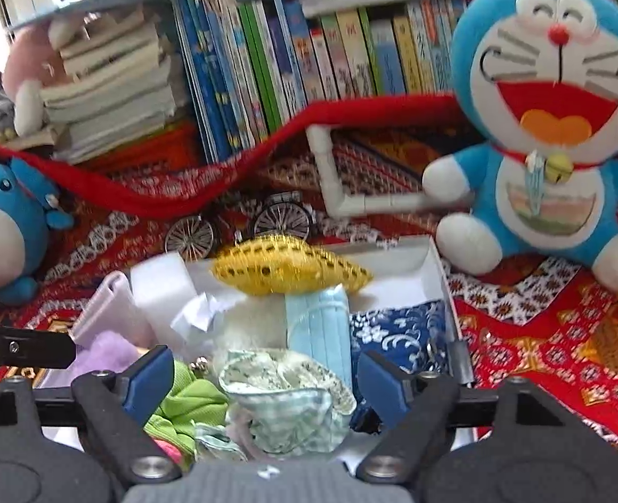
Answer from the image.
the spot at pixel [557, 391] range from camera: 208 millimeters
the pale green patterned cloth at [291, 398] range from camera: 184 millimeters
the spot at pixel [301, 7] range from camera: 383 millimeters
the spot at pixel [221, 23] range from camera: 380 millimeters
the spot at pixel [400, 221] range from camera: 423 millimeters
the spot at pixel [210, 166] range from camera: 441 millimeters
